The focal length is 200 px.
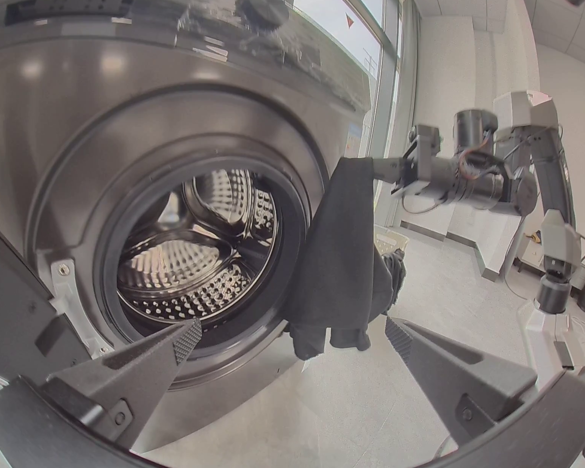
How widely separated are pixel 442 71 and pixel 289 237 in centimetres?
262.7

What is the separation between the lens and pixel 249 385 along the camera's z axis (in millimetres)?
414

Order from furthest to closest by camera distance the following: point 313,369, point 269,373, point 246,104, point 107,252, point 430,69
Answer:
point 430,69 → point 313,369 → point 269,373 → point 246,104 → point 107,252

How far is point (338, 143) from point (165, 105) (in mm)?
276

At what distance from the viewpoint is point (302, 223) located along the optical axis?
0.333 m

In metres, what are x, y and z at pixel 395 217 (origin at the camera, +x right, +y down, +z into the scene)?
(1.241, -0.183, 2.215)

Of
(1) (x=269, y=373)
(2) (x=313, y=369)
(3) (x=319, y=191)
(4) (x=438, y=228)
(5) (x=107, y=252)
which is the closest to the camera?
(5) (x=107, y=252)

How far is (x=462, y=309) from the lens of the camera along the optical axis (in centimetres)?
94.7

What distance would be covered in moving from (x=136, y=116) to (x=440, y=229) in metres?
2.812

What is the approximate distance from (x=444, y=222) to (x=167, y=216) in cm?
273.6

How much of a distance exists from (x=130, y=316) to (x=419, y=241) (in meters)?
2.488

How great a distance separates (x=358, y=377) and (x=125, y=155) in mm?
805

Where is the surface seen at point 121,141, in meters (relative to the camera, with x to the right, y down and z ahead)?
(-0.139, -0.073, 0.117)

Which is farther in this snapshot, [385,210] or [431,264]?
[385,210]

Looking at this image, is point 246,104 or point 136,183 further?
point 246,104

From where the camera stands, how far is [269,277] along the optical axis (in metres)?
0.405

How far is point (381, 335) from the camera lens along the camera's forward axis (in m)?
0.768

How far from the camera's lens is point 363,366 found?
62.2 centimetres

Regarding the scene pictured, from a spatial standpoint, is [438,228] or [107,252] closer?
[107,252]

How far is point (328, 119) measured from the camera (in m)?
0.276

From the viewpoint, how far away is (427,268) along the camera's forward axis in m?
1.439

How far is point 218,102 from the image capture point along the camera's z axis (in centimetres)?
16.1

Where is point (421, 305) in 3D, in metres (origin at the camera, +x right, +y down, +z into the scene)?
(0.729, 0.412, 0.979)
